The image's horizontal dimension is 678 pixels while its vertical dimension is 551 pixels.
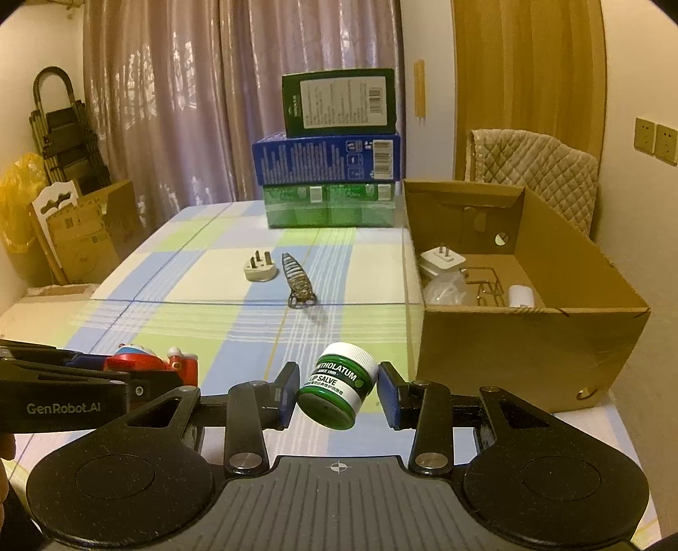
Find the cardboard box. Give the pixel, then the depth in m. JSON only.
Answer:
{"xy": [530, 339], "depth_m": 0.198}

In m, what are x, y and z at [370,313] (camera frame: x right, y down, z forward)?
(0.042, 0.027, 0.410)

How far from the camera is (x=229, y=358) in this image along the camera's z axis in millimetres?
355

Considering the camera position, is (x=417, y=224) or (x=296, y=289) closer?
(x=296, y=289)

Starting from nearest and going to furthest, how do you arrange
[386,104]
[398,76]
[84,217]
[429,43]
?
[386,104]
[429,43]
[84,217]
[398,76]

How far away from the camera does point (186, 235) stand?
0.673 m

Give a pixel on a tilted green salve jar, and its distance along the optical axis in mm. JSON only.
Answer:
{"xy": [336, 383], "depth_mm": 123}

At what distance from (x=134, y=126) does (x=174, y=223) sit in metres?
1.254

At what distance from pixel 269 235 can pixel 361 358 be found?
53.7 cm

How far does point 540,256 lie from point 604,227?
0.602 meters

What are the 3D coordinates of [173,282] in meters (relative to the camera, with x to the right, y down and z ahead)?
(-0.289, -0.019, 0.507)

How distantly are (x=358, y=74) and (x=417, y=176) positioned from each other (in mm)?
851

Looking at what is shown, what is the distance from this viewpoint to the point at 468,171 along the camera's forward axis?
71.4cm

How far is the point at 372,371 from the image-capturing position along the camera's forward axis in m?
0.134

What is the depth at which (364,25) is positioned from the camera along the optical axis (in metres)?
1.105

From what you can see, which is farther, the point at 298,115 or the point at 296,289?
the point at 298,115

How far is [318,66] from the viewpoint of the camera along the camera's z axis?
48.77 inches

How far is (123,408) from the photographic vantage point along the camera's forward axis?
0.105 m

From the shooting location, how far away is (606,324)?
18.1 centimetres
